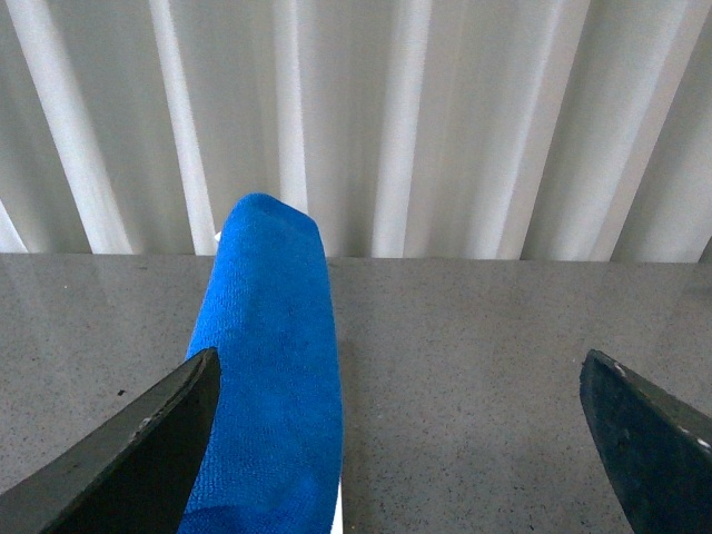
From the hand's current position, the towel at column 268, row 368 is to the left.
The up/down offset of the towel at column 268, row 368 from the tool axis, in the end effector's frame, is 10.4 cm down.
